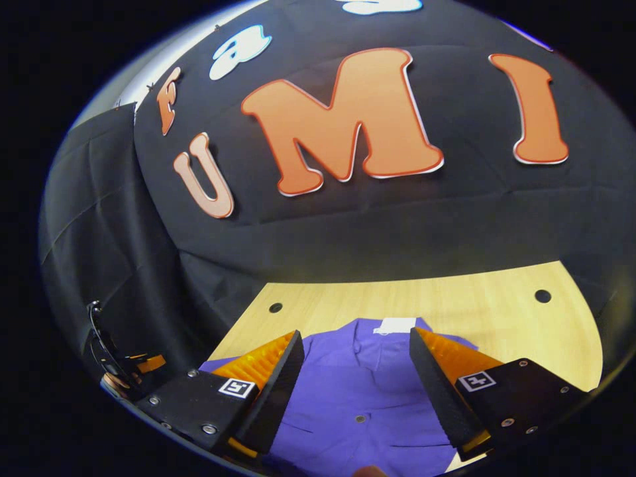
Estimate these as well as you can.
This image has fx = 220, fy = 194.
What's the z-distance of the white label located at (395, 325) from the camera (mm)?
454 mm

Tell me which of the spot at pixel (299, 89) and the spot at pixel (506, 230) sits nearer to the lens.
the spot at pixel (299, 89)

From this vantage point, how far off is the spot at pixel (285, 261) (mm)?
695 mm

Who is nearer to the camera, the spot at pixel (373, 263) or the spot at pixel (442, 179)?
the spot at pixel (442, 179)

